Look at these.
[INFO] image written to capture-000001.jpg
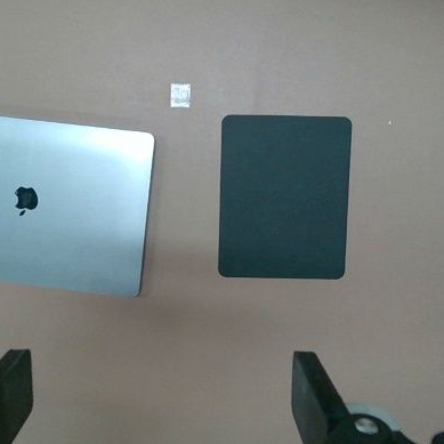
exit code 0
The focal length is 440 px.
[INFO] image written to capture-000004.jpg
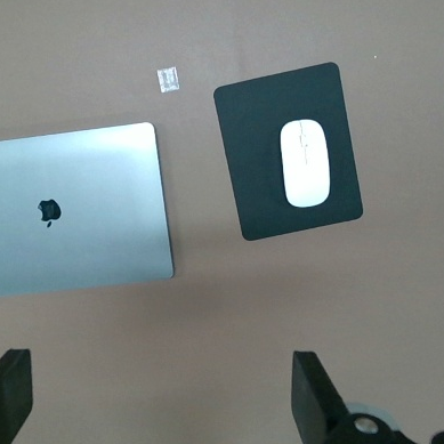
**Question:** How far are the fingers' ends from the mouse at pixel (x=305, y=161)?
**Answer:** roughly 44.3 centimeters

